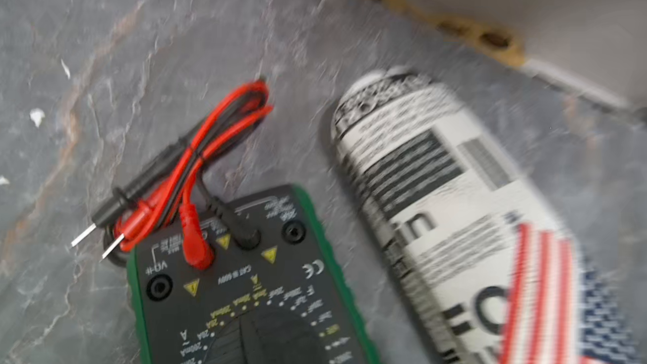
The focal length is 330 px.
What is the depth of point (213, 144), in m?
0.167
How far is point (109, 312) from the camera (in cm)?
14.1
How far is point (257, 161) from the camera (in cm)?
16.7
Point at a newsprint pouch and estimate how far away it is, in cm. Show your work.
Pixel: (448, 215)
Opposite edges: (412, 313), (558, 216)
Size in pixels = sqrt((558 - 412)^2 + (313 - 216)^2) = 175 px
Physical size: about 6.2 cm
Distance from the camera = focal length * physical size / size in pixels = 330 * 6.2 / 175 = 11.7 cm
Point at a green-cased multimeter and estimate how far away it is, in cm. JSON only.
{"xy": [267, 297], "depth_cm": 12.3}
